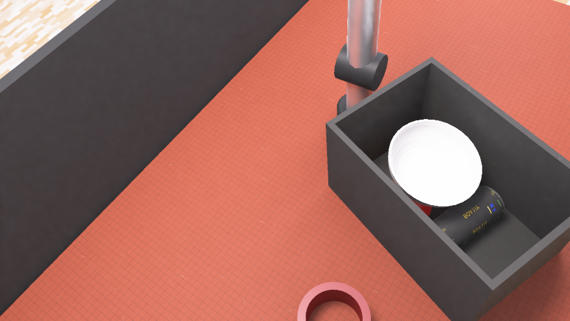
real distance the bowl at [434, 163] to the can at [471, 215] (centimetres): 9.5
measured depth of the bowl at [434, 163] (centimetres): 76.8
depth to the spot at [355, 83] (centimetres): 80.2
